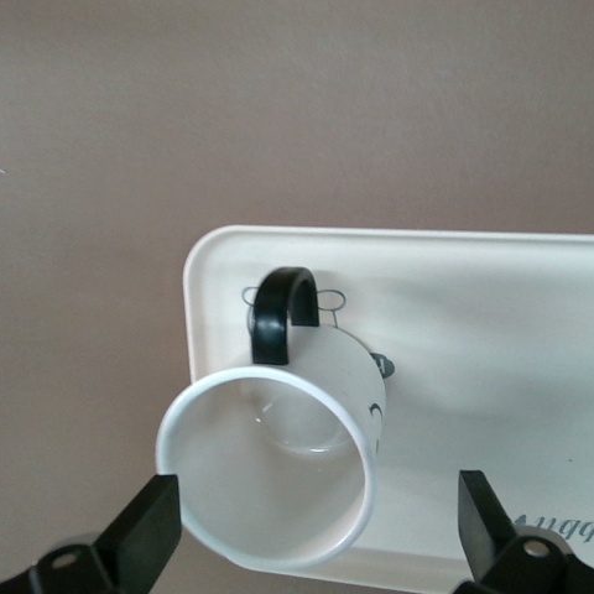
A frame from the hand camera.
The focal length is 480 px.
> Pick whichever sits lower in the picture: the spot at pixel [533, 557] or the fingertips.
the spot at pixel [533, 557]
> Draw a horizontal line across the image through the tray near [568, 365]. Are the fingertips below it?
yes
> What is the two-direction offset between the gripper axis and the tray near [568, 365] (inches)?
4.9 to the right, then 0.8 up
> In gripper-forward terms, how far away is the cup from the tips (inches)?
4.5
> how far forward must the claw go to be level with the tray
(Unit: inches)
3.6
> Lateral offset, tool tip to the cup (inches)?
1.5 to the left
